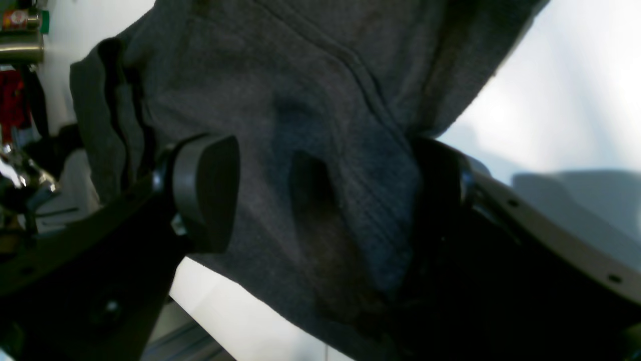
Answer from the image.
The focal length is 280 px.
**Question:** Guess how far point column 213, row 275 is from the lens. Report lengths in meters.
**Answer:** Roughly 0.228 meters.

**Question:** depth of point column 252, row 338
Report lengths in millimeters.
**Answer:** Roughly 210 millimeters.

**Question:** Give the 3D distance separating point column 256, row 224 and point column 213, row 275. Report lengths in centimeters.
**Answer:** Roughly 12.1 centimeters.

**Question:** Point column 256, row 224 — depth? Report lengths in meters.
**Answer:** Roughly 0.137 meters.

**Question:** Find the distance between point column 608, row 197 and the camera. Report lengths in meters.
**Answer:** Roughly 0.080 meters.

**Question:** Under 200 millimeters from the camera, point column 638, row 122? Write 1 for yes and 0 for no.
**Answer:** 1

